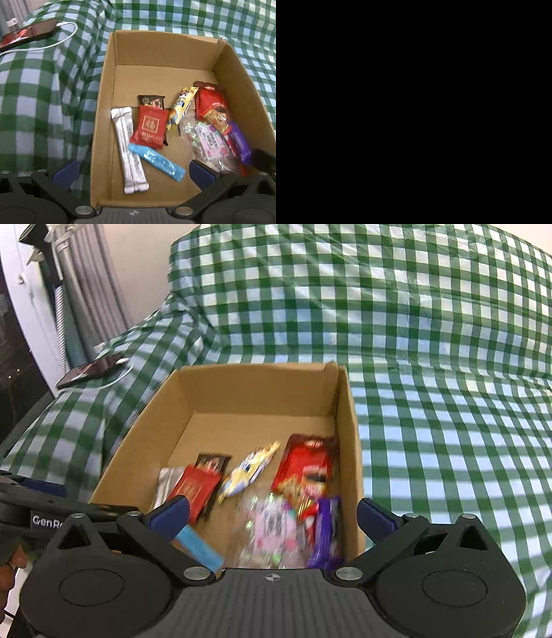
Answer this for the image: the larger red bag near (211, 106) closer to the camera than the red packet near (150, 128)? Write 1 for yes and 0 for no. -> 0
i need the depth for the phone near (25, 35)
Use cm. Leave out the unit. -> 28
The open cardboard box near (245, 85): more than 20 centimeters from the lens or not? Write 1 for yes and 0 for no. -> 1
distance from the open cardboard box near (245, 85) to the phone near (25, 35) (cm)? Leave out the unit. -> 47
The purple bar near (239, 144) or the spot at (230, 48): which one is farther away from the camera? -> spot at (230, 48)
